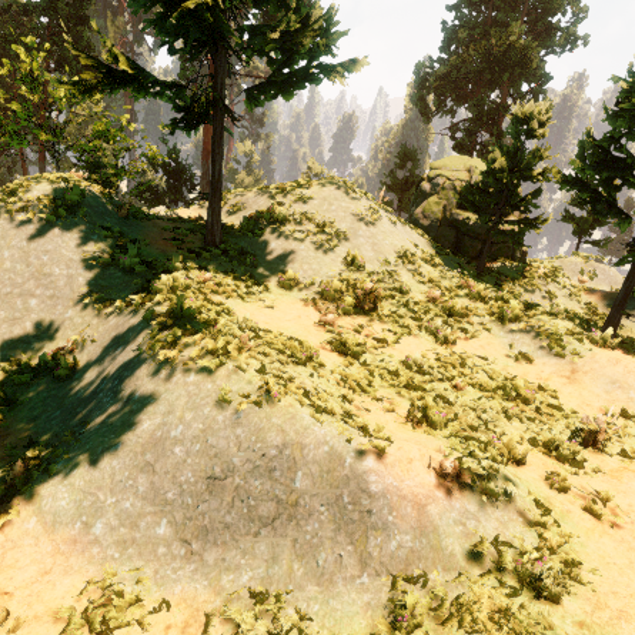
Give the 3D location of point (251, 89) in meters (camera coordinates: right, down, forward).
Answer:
(-1.69, -5.74, 12.15)

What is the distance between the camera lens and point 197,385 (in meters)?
7.28

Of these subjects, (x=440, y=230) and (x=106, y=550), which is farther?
(x=440, y=230)

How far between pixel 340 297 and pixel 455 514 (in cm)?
768

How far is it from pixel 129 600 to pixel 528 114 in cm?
1828

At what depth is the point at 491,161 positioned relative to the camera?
17.4 m

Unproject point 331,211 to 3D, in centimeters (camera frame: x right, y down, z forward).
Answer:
(45, -341, 1548)

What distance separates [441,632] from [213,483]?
3405mm

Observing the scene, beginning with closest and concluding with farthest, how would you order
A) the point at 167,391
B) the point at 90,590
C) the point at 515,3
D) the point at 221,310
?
the point at 90,590 → the point at 167,391 → the point at 221,310 → the point at 515,3

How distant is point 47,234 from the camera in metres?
11.6

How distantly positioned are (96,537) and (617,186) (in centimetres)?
1598

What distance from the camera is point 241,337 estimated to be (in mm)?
8086

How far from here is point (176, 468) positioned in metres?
6.46

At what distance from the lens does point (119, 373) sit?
8.28 meters

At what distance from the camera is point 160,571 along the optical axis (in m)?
5.89

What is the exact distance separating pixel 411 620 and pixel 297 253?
10.6 metres

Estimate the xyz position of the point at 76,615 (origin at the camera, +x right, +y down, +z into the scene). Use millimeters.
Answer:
(-2979, 3686, 5233)

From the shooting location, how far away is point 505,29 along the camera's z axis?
3240 centimetres

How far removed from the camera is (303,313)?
39.6 ft

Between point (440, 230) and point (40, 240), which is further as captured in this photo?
point (440, 230)

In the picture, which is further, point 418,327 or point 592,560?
point 418,327

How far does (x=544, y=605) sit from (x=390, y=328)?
7.48 metres

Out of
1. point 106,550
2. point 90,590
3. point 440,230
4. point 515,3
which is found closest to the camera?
point 90,590
